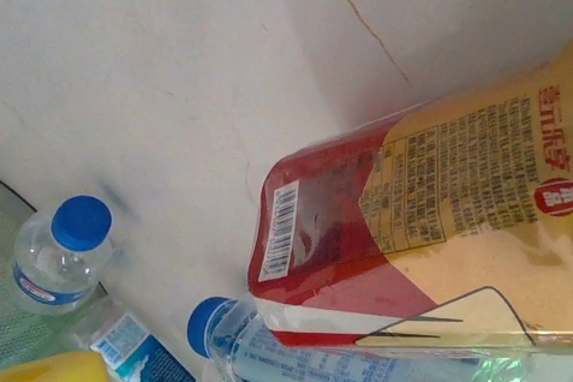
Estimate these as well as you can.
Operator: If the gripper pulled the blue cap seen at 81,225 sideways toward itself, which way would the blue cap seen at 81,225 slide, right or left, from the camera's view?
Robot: Right
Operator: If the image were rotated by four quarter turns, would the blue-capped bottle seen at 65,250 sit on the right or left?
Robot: Left
